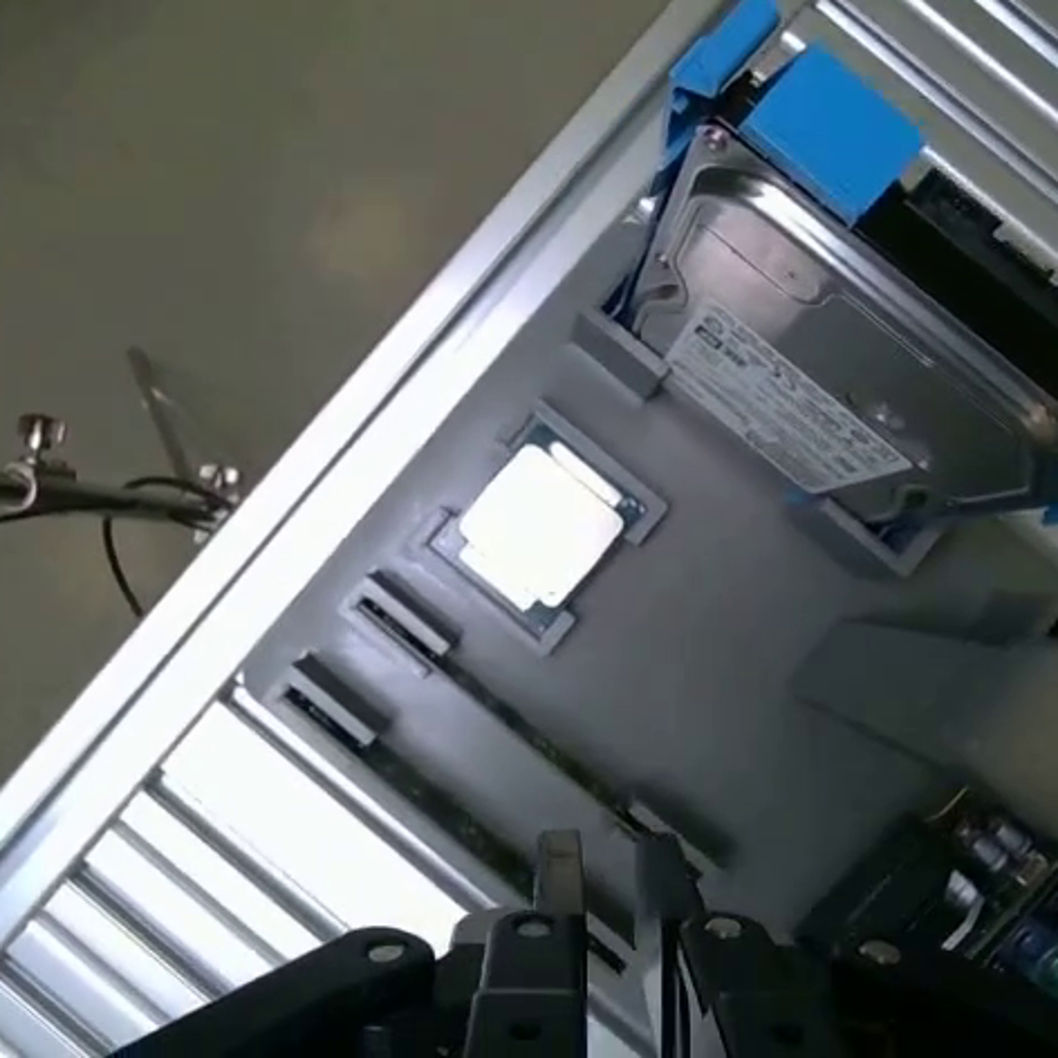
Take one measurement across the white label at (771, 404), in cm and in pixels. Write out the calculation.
Physical size: about 6.1 cm
Edges: (685, 333), (865, 481)
Apparent size = sqrt((865 - 685)^2 + (481 - 333)^2) = 233 px
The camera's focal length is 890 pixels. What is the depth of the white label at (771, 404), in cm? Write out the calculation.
Distance from the camera = focal length * physical size / apparent size = 890 * 6.1 / 233 = 23.3 cm
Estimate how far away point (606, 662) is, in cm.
29.5
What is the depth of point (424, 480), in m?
0.301
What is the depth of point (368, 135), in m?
1.198
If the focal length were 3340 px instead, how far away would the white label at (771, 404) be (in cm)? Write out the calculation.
Distance from the camera = focal length * physical size / apparent size = 3340 * 6.1 / 233 = 87.4 cm
